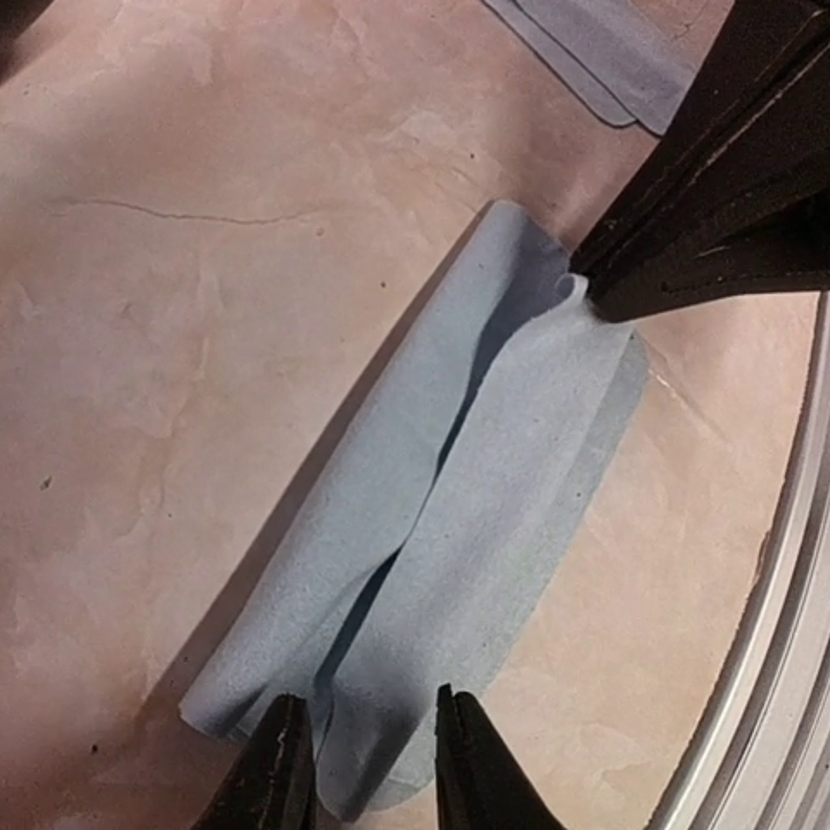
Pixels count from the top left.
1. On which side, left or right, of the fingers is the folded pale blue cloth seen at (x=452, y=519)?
Right.
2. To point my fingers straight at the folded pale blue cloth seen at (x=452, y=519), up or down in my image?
Up.
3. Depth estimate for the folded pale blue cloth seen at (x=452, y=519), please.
12 centimetres.
